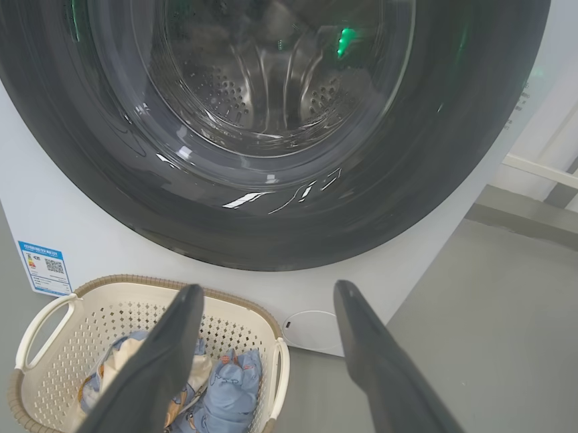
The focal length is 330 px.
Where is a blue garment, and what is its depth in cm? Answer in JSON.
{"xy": [211, 427], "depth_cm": 40.5}
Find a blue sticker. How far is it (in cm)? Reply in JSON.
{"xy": [44, 260], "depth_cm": 49.5}
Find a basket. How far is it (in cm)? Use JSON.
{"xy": [118, 303], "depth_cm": 49.0}
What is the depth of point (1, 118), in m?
0.36
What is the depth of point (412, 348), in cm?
67.3
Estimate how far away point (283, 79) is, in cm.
36.9
